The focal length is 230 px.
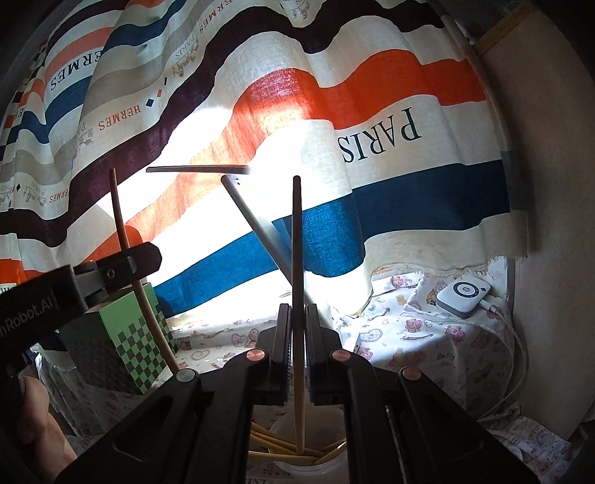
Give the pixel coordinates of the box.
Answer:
(126, 335)

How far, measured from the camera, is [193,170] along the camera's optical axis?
260mm

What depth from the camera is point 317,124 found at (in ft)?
0.619

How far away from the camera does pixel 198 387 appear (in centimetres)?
6.3

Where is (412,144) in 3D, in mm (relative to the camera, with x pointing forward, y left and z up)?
(193, -116, 108)

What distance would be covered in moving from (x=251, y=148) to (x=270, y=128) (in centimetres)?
4.8

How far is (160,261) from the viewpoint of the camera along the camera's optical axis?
0.121 m

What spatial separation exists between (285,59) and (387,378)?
0.874 feet

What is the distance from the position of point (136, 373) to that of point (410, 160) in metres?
0.428

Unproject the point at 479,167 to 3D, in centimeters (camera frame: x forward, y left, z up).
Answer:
(19.1, -21.4, 9.9)

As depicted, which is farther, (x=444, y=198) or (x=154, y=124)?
(x=154, y=124)

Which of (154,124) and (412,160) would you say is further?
(154,124)

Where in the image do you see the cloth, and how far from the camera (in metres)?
(409, 335), 0.250 metres

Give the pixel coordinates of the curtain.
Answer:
(334,123)

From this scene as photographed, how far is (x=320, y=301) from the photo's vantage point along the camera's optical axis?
0.774 ft

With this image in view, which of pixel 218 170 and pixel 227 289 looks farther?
pixel 227 289

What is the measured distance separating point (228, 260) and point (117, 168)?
257 millimetres

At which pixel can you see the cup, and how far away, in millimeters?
(282, 428), 200 millimeters

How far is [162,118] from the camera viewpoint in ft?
0.968

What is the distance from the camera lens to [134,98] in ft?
0.869

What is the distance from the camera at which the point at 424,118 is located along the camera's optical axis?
6.72 inches
